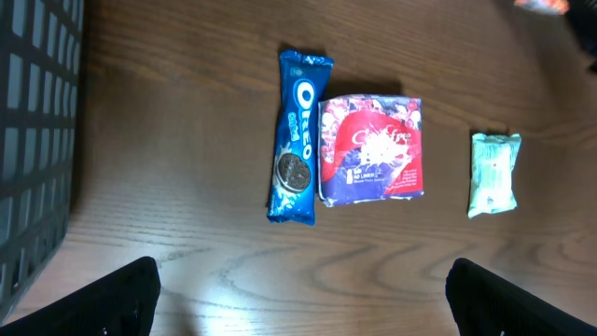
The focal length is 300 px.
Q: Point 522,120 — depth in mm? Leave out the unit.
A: 498
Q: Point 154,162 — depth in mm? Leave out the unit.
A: 321
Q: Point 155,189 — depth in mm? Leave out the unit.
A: 324
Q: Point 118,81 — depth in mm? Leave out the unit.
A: 302
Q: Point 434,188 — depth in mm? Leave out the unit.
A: 450
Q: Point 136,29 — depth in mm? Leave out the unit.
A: 303
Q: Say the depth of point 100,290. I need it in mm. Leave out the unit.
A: 71
